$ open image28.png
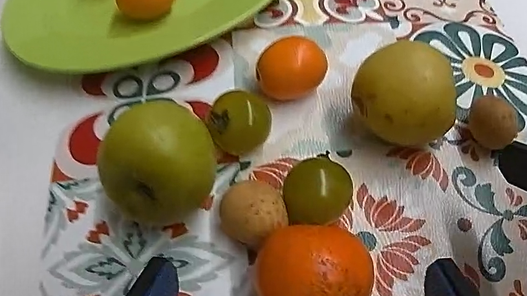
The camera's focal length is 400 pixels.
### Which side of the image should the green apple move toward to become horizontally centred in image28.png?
right

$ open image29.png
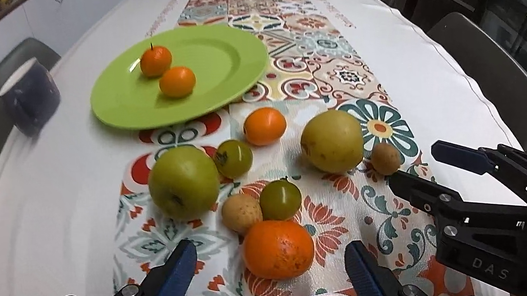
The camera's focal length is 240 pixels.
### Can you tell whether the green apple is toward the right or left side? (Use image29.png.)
left

